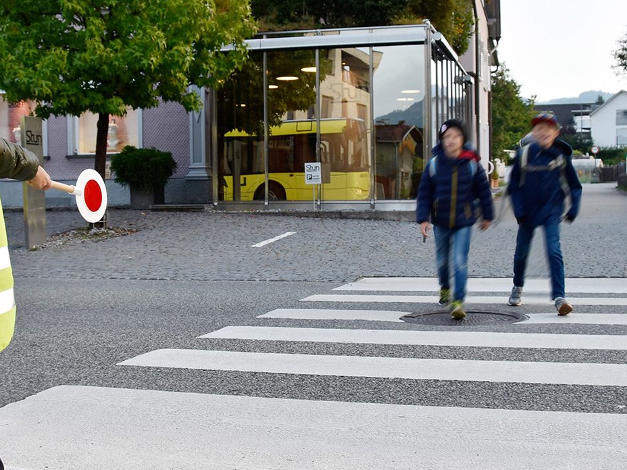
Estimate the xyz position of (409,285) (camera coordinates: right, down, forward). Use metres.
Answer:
(1.11, 0.59, 11.35)

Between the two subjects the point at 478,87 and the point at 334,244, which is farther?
the point at 478,87

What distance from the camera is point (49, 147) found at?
26.5 metres

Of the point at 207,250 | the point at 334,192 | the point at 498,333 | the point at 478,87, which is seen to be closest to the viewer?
the point at 498,333

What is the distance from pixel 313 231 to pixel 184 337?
10573 millimetres

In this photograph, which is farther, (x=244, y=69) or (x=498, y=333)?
(x=244, y=69)

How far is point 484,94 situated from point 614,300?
34.6 m

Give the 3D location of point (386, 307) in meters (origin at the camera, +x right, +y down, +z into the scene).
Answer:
(0.69, 0.69, 9.35)

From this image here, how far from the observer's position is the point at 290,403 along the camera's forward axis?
525 cm

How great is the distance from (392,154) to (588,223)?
440 centimetres

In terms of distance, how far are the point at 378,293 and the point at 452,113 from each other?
15.7 metres

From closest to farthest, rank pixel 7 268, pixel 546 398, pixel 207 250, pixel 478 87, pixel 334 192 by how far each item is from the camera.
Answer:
pixel 7 268 → pixel 546 398 → pixel 207 250 → pixel 334 192 → pixel 478 87

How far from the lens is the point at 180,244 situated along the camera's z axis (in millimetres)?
16684

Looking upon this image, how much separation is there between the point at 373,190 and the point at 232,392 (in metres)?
16.3

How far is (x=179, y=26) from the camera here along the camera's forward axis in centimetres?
1822

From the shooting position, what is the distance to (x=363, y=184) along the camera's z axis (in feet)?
71.0

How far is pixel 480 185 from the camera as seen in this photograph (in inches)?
339

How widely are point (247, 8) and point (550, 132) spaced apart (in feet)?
40.2

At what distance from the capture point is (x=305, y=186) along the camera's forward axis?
21884mm

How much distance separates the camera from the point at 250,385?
18.8 feet

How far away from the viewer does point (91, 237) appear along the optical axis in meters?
18.1

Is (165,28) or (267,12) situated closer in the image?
(165,28)

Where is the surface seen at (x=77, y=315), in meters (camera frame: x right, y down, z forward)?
(-2.23, 0.76, 9.24)
